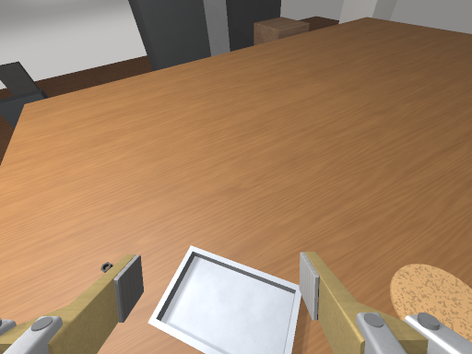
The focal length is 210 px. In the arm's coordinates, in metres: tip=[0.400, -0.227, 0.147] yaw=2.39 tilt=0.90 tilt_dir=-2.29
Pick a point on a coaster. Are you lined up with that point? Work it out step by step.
Coaster: pixel (432, 297)
Spot straight below the gripper: (241, 331)
Offset right in the picture ≈ 0.228 m
Offset up in the picture ≈ 0.028 m
Picture right, in the arm's axes = (cos(yaw), sin(yaw)) = (cos(2.39), sin(2.39)) = (-0.731, 0.683)
Picture up, in the arm's axes = (-sin(yaw), cos(yaw)) = (-0.683, -0.731)
Move = offset right * picture right + offset up * picture up = 0.228 * (-0.731, 0.683) + 0.028 * (-0.683, -0.731) = (-0.186, 0.135) m
Goal = tip + move = (0.400, -0.227) + (-0.186, 0.135) = (0.214, -0.092) m
Length of the move = sqrt((-0.186)^2 + 0.135^2) = 0.230 m
Lined up (within 0.02 m)? 0.230 >= 0.02, so no
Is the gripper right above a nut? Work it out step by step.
Nut: pixel (105, 265)
Spot straight below the gripper: (241, 331)
Offset right in the picture ≈ -0.197 m
Offset up in the picture ≈ 0.082 m
Picture right, in the arm's axes = (cos(yaw), sin(yaw)) = (cos(2.39), sin(2.39)) = (-0.731, 0.683)
Picture up, in the arm's axes = (-sin(yaw), cos(yaw)) = (-0.683, -0.731)
Move = offset right * picture right + offset up * picture up = -0.197 * (-0.731, 0.683) + 0.082 * (-0.683, -0.731) = (0.088, -0.194) m
Goal = tip + move = (0.400, -0.227) + (0.088, -0.194) = (0.488, -0.421) m
Length of the move = sqrt(0.088^2 + (-0.194)^2) = 0.213 m
Lined up (within 0.02 m)? 0.213 >= 0.02, so no
